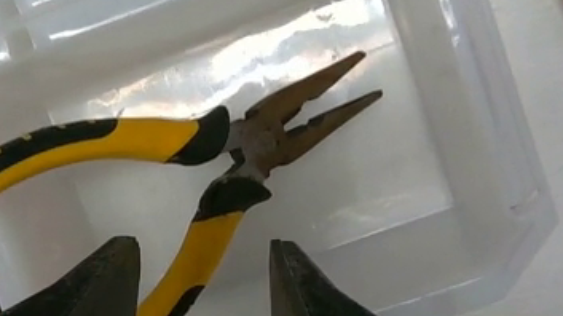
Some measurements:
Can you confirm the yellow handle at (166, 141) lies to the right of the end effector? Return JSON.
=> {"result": false}
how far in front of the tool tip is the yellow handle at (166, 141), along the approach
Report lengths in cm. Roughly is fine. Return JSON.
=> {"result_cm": 5}
